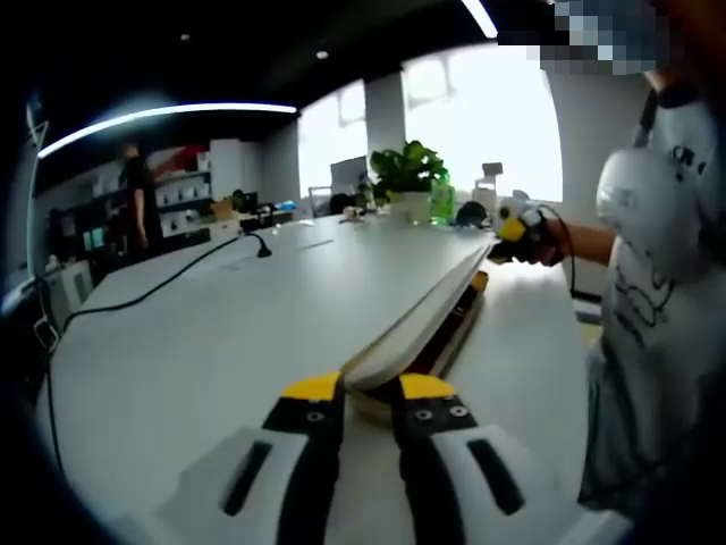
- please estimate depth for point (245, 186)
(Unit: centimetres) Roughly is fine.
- 455 centimetres
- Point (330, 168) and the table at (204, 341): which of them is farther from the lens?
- point (330, 168)
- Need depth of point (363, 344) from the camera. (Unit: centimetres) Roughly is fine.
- 20 centimetres
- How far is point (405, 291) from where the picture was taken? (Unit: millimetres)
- 305 millimetres
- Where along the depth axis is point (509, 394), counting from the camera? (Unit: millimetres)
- 124 millimetres
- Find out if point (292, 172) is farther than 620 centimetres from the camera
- no
